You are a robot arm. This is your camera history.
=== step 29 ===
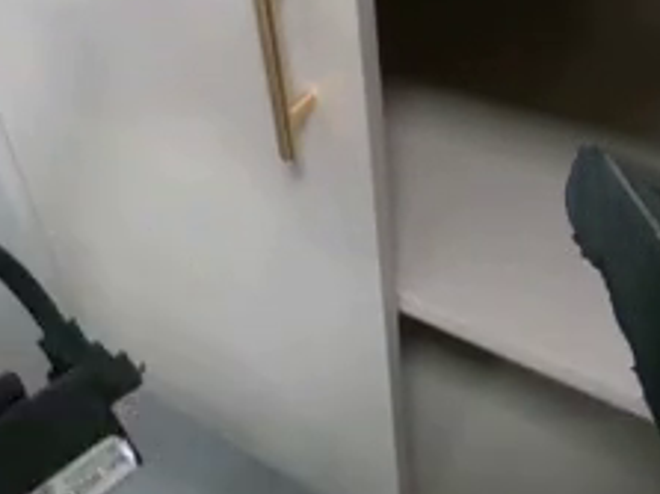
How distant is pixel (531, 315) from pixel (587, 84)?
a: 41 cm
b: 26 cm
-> b
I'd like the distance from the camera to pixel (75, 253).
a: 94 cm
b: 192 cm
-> a
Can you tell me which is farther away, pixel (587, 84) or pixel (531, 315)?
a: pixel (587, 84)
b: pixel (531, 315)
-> a
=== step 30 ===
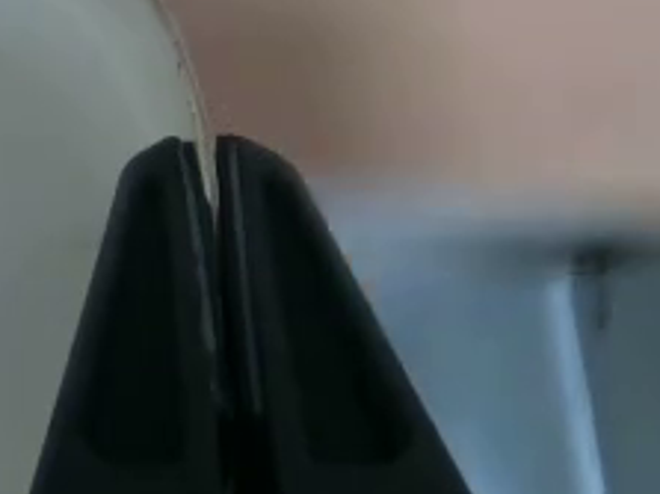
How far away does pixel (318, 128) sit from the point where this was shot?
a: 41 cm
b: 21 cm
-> b
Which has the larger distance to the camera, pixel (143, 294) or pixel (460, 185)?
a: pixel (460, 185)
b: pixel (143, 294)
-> a
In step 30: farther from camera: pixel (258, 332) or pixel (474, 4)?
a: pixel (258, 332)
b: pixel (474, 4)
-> b
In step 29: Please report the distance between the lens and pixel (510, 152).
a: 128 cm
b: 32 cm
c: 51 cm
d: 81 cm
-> d
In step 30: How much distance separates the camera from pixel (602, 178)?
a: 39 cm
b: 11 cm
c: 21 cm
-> c
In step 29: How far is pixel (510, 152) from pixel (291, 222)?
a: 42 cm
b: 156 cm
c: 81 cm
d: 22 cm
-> d
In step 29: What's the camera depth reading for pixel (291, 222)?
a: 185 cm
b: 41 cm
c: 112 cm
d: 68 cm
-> d
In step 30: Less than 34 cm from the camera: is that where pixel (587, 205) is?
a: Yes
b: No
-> a
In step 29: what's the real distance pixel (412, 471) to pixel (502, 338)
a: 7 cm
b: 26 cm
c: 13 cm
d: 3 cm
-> b
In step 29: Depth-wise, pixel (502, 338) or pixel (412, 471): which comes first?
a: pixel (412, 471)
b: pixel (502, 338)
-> b
